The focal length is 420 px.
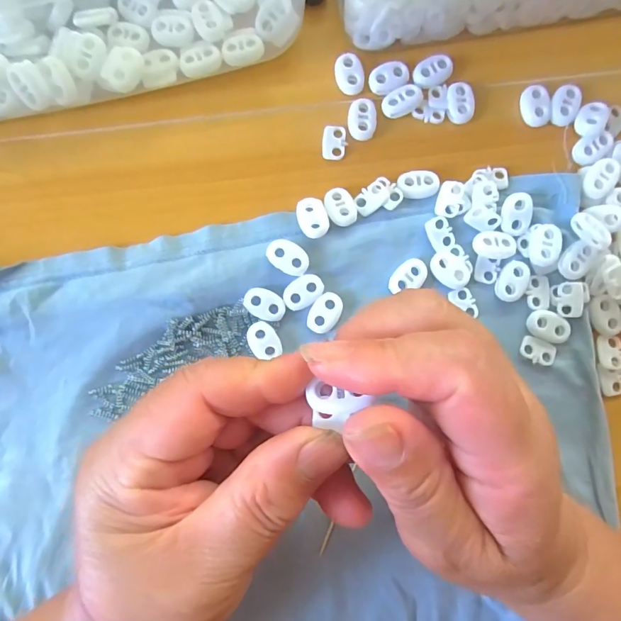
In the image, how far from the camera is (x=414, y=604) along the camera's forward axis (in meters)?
0.219

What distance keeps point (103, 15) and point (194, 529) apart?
9.82 inches

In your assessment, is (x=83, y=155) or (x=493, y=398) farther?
(x=83, y=155)

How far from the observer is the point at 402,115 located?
23.1cm

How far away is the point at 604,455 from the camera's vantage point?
0.722ft

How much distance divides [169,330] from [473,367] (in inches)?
6.30

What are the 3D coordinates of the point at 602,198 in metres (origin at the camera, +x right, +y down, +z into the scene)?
(0.155, -0.060, 0.224)

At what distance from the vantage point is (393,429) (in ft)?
0.350

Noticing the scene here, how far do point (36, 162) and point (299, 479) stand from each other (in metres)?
0.221

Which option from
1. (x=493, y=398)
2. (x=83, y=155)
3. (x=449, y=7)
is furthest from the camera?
(x=83, y=155)

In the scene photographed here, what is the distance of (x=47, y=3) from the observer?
0.706 feet

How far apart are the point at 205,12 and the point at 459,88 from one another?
5.48 inches

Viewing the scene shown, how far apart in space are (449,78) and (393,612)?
0.286 m

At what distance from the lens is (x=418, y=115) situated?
23.2 cm

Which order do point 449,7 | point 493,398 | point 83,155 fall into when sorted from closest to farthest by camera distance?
point 493,398 < point 449,7 < point 83,155

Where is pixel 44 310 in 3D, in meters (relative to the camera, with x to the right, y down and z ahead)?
(-0.138, 0.000, 0.219)

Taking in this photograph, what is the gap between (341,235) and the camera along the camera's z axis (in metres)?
0.223

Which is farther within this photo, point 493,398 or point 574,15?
point 574,15

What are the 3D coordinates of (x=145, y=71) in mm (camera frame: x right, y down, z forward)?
(-85, -123, 218)

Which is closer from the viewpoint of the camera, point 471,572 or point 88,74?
point 471,572

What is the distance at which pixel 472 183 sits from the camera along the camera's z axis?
22.6 cm

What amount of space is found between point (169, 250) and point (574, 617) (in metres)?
0.233

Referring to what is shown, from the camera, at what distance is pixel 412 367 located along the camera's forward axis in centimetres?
10.9
